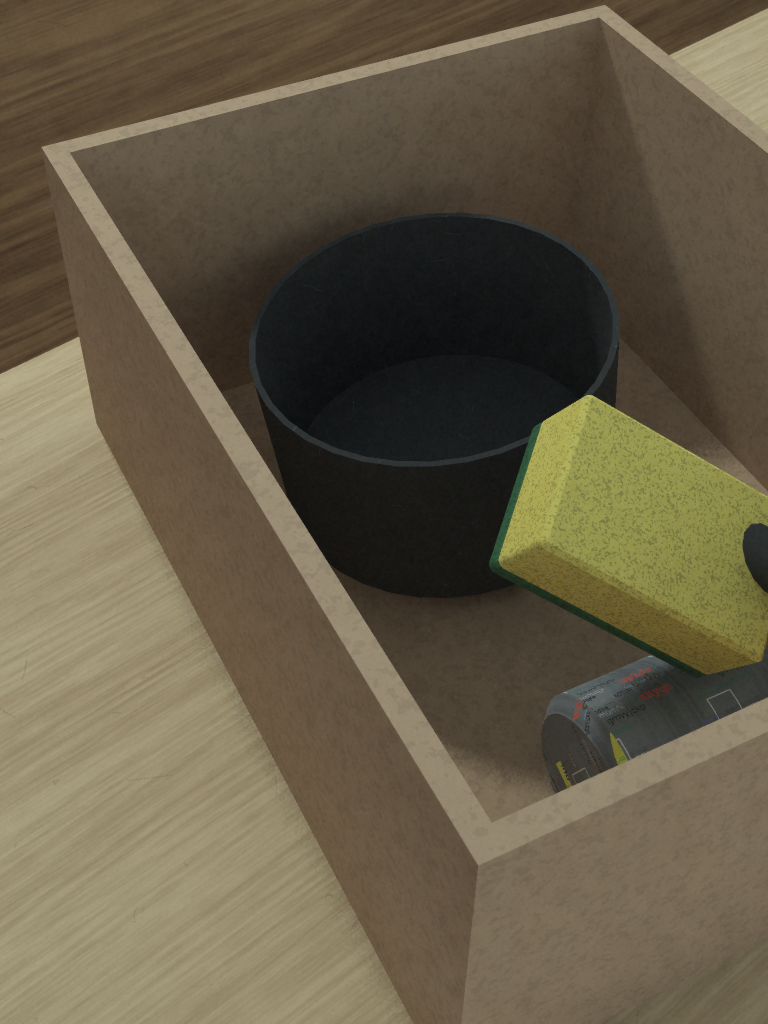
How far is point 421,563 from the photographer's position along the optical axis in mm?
639

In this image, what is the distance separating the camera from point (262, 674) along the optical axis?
569 mm

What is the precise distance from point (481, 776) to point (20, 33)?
692mm

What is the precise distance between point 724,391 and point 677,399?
0.045m

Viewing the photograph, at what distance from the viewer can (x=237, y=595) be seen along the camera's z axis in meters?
0.562

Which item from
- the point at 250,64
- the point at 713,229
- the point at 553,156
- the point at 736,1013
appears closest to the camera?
the point at 736,1013

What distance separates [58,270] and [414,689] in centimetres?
66.7

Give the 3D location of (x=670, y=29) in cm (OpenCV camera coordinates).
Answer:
(31.4, -52.8, 153.1)

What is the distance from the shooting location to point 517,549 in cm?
49.7

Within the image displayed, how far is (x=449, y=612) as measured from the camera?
0.660 meters

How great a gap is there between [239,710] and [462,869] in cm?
24.2

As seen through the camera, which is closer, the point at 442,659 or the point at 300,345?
the point at 442,659

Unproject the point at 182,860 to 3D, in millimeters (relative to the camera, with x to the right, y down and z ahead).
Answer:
(-83, 143, 574)

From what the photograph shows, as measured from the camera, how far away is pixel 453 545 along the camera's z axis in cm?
62.7

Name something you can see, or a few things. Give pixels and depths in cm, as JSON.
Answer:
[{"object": "pot", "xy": [429, 386], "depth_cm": 74.6}]

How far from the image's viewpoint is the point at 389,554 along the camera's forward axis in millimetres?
639

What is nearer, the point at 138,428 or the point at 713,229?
the point at 138,428

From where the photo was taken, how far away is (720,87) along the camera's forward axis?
3.256 ft
